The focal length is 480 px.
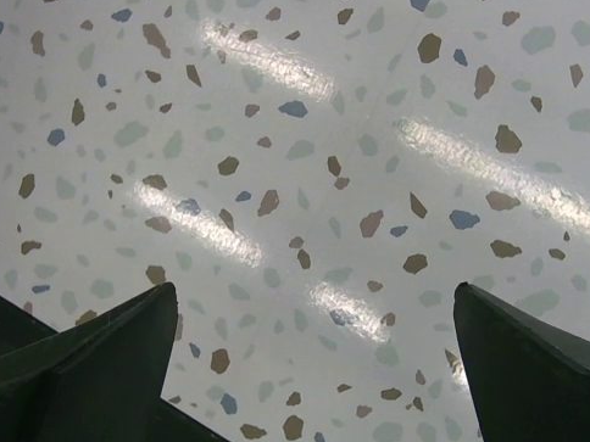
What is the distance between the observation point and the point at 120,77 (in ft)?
1.18

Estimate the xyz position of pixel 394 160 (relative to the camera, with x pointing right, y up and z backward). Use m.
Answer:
(0.066, 0.040, -0.316)

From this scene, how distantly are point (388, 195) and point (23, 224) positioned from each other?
28.3 centimetres

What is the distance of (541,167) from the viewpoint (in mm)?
294

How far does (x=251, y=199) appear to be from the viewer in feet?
1.11

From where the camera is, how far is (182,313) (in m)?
0.35

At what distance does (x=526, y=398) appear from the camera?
0.310 feet

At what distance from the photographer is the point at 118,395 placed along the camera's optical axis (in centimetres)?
10.7

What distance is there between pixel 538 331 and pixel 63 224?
0.36 meters

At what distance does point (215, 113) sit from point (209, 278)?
0.12 m

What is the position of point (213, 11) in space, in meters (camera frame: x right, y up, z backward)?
(-0.057, 0.147, -0.343)

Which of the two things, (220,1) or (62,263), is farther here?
(62,263)

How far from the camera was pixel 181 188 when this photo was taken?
0.35 metres

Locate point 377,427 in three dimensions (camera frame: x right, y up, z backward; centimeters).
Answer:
(5.7, -14.3, -32.2)

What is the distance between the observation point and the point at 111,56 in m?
0.36

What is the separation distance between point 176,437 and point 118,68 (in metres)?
0.28

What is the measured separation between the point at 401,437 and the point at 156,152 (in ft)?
0.87

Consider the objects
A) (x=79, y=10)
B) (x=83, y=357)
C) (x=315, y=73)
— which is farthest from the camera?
(x=79, y=10)

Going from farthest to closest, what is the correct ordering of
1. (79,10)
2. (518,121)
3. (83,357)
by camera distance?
(79,10)
(518,121)
(83,357)

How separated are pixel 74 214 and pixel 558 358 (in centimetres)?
36.2

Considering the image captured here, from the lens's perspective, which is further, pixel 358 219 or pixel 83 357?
pixel 358 219

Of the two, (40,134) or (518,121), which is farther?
(40,134)

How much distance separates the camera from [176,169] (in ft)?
1.16
